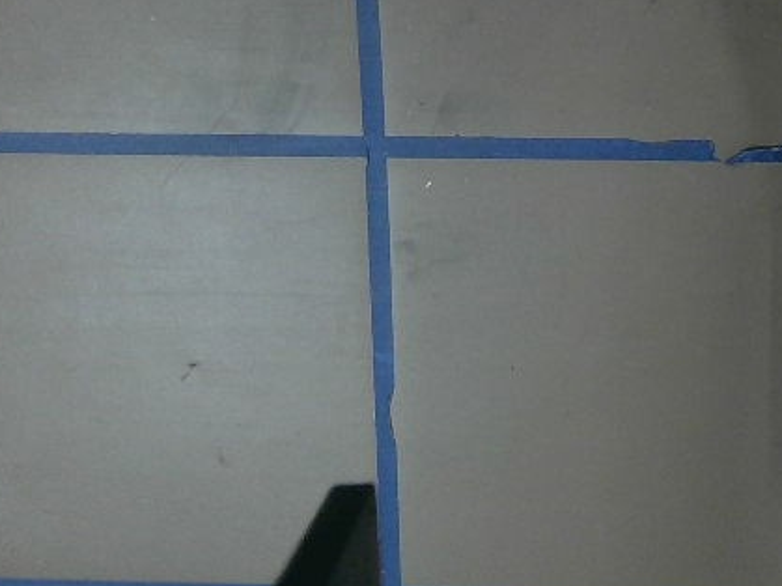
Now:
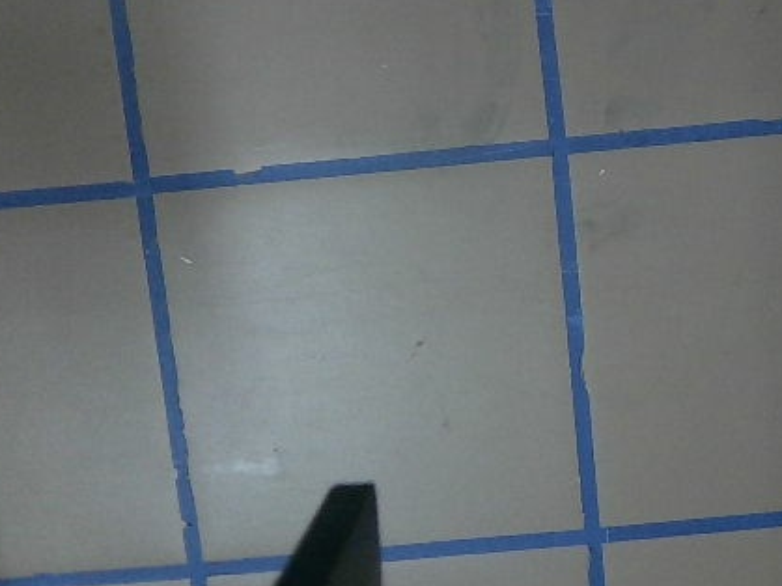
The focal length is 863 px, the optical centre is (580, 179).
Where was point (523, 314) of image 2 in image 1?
[321, 344]
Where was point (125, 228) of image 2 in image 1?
out of view
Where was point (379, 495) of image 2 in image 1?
[142, 528]
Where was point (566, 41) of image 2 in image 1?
[393, 12]
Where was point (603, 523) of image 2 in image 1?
[405, 583]
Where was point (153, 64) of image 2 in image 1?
out of view
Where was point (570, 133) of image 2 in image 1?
[391, 131]
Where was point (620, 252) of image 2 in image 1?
[446, 284]
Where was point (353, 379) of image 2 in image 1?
[111, 397]
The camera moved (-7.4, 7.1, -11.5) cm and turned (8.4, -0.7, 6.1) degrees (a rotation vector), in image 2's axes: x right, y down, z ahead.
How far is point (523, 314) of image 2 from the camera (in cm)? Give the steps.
In image 1: (321, 344)
Lens distortion: small
Corrected for the turn = (321, 344) rotated by (-8.4, 0.7, -6.1) degrees = (348, 506)
Disparity in y = 506 − 314 = 192 px
Pixels from centre = 506 − 179 = 327 px
Depth = (focal length × move down − pixels from centre × move ahead) ÷ disparity = (863 × 7.1 − 327 × (-11.5)) ÷ 192 = (6127.3 − (-3760.5)) ÷ 192 = 9887.8 ÷ 192 = 51.5 cm
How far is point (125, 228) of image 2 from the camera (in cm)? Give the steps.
In image 1: out of view, so can't triangulate
Depth by eye ≈ 51.0 cm
